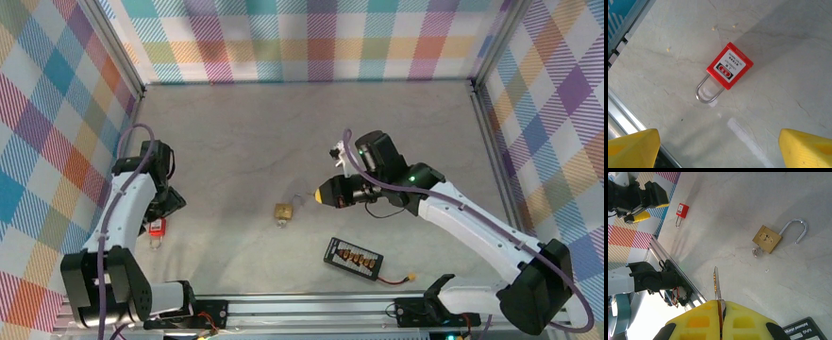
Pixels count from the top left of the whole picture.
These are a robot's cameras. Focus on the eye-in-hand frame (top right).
Question: Could you estimate how far the red padlock at (729, 66) is from the camera?
A) 269 mm
B) 730 mm
C) 163 mm
D) 443 mm
Answer: C)

Question: is point (617, 118) further away than 200 mm from cam
A) No
B) Yes
Answer: B)

Question: Distance, the red padlock at (729, 66) to point (818, 146)?
A) 77 mm
B) 52 mm
C) 114 mm
Answer: C)

Question: Point (818, 146) is how far from the camera?
A) 69 mm
B) 138 mm
Answer: A)

Question: Camera distance of point (749, 158)?
A) 204 mm
B) 423 mm
Answer: A)

Question: Estimate depth: point (641, 125).
A) 1222 mm
B) 240 mm
C) 412 mm
D) 710 mm
Answer: B)

Question: I'd like the distance from the camera to point (801, 17).
A) 104 mm
B) 70 mm
C) 155 mm
D) 229 mm
Answer: C)

